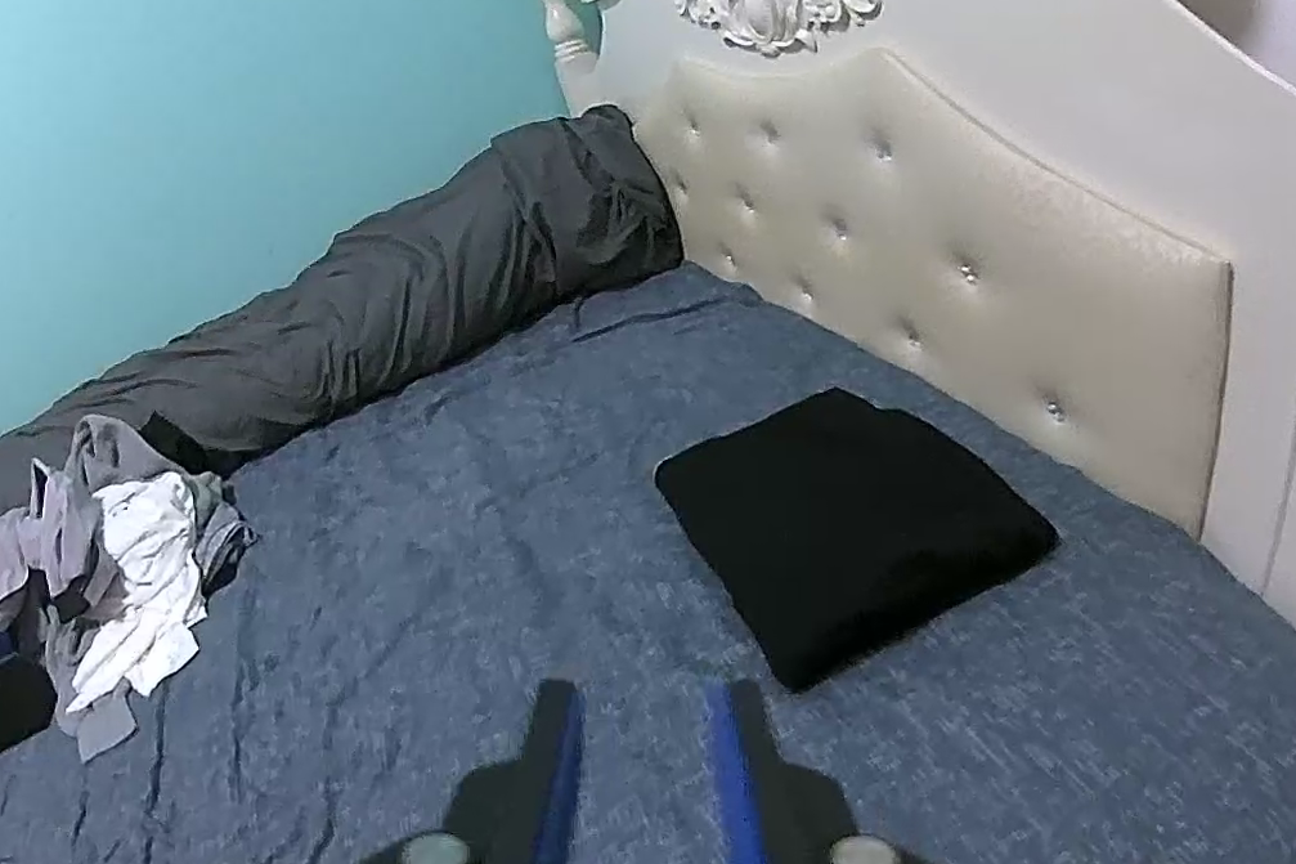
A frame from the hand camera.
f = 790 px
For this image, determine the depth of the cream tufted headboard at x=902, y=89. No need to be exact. 23 inches.
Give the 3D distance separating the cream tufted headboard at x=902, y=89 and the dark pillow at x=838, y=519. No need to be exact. 15 inches.
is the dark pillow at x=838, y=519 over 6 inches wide Yep.
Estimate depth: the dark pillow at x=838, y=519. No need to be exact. 23 inches.
